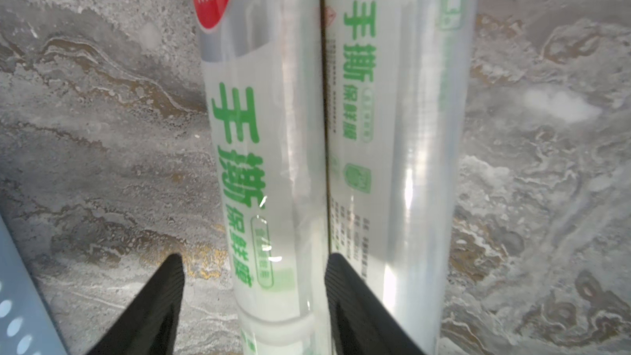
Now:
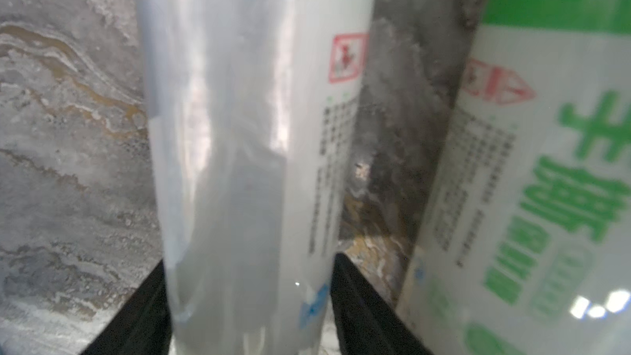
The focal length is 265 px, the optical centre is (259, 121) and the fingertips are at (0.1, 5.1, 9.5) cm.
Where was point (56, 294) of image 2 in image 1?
[90, 245]
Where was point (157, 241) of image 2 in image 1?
[161, 183]
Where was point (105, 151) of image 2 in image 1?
[119, 118]
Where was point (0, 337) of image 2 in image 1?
[48, 295]
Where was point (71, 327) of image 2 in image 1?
[102, 276]
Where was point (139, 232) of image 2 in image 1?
[147, 180]
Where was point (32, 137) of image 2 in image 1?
[70, 115]
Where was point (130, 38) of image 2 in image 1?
[130, 35]
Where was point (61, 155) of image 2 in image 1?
[90, 126]
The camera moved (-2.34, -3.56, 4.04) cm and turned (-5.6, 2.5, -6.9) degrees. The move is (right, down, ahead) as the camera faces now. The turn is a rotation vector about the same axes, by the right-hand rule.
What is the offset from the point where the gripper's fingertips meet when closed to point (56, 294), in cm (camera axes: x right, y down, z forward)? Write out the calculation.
Same point in image 1: (90, 245)
Lens distortion: small
Corrected for the turn = (90, 245) rotated by (5.6, -2.5, 6.9) degrees = (68, 197)
Disparity in y = 197 - 294 = -97 px
Pixels from centre = 197 - 121 = 76 px
Depth = (focal length * move down - pixels from centre * move ahead) / disparity = (265 * (-3.56) - 76 * 4.04) / (-97) = (-943.4 - 307.04) / (-97) = -1250.44 / (-97) = 12.9 cm
Right of the camera ~ -9.9 cm
Down from the camera ~ 7.9 cm
Offset = (right, down, depth) - fingertips = (-9.9, 7.9, 12.9) - (0.1, 5.1, 9.5) = (-10.0, 2.8, 3.4) cm
Between the fingers? no
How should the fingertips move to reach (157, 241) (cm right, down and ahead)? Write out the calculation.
Same point in image 1: (161, 183)
Lens distortion: small
Corrected for the turn = (161, 183) rotated by (5.6, -2.5, 6.9) degrees = (144, 144)
Disparity in y = 144 - 241 = -97 px
Pixels from centre = 144 - 121 = 23 px
Depth = (focal length * move down - pixels from centre * move ahead) / disparity = (265 * (-3.56) - 23 * 4.04) / (-97) = (-943.4 - 92.92) / (-97) = -1036.32 / (-97) = 10.7 cm
Right of the camera ~ -4.1 cm
Down from the camera ~ 4.5 cm
Offset = (right, down, depth) - fingertips = (-4.1, 4.5, 10.7) - (0.1, 5.1, 9.5) = (-4.2, -0.6, 1.2) cm
Between the fingers? maybe
